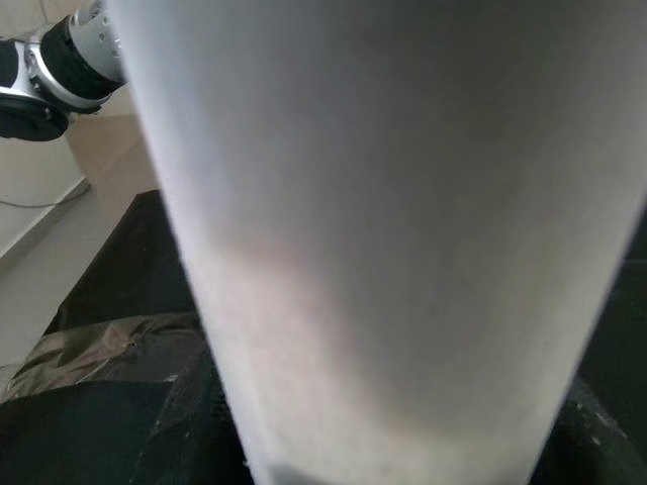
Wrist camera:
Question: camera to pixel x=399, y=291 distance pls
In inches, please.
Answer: 1.9in from the camera.

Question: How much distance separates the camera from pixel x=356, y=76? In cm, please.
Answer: Roughly 3.9cm from the viewpoint.

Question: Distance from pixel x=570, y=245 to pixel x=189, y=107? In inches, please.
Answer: The distance is about 1.8in.

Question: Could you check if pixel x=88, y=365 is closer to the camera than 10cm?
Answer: No.

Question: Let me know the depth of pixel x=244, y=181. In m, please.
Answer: Its depth is about 0.045m.

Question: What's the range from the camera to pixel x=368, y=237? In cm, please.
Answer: Estimated at 4.6cm.

